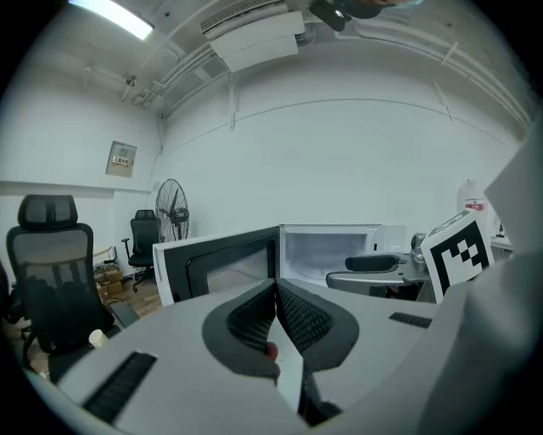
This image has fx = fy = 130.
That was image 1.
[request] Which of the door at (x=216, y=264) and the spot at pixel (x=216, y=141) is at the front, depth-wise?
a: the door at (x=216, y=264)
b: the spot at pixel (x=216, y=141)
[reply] a
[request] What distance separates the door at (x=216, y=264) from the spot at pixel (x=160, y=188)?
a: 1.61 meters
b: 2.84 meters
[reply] a
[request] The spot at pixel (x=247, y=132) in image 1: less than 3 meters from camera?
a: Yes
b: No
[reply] a
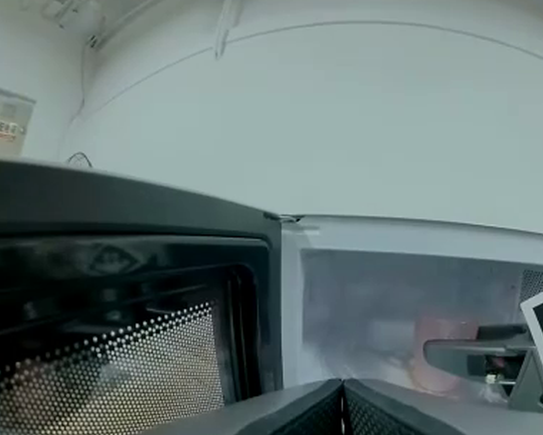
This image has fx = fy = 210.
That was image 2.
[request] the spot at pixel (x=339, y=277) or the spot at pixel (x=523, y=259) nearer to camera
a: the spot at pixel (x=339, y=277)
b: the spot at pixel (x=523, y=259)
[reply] b
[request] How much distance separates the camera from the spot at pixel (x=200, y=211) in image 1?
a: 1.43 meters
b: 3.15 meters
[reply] a
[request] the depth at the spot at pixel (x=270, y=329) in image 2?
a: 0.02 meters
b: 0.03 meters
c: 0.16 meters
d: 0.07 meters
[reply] c
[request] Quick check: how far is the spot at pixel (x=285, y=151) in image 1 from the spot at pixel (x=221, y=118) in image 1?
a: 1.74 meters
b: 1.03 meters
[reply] b
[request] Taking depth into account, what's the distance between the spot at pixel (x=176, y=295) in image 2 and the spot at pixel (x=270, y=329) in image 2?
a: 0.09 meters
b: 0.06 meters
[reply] a
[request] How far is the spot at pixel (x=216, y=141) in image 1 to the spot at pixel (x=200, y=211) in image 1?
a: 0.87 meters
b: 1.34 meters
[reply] a
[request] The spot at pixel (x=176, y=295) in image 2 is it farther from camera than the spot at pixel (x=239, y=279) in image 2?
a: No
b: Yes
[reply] a
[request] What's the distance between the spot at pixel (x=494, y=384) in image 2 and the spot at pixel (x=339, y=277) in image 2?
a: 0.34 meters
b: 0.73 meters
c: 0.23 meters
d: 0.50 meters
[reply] a
